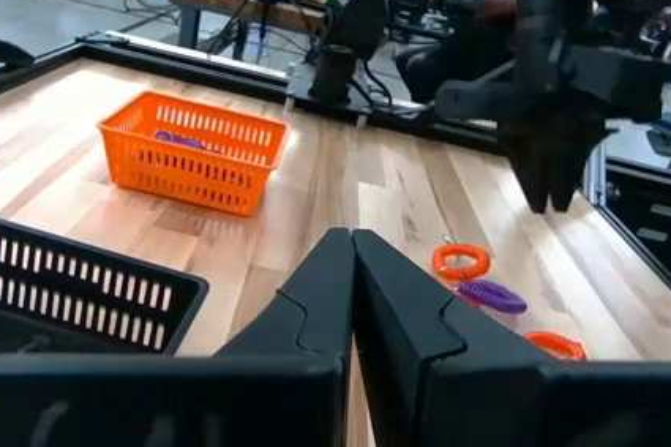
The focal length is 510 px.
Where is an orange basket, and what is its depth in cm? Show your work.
Pixel: (215, 177)
Endpoints: (100, 129), (270, 171)
Size in the image = sqrt((270 - 100)^2 + (171 - 129)^2) = 175 px
Physical size ≈ 14.3 cm
Depth = focal length * physical size / size in the image = 510 * 14.3 / 175 = 41.7 cm
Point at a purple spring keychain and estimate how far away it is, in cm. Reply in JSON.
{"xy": [488, 294], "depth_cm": 39.8}
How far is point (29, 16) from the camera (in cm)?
359.2
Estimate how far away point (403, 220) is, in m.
0.511
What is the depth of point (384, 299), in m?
0.077
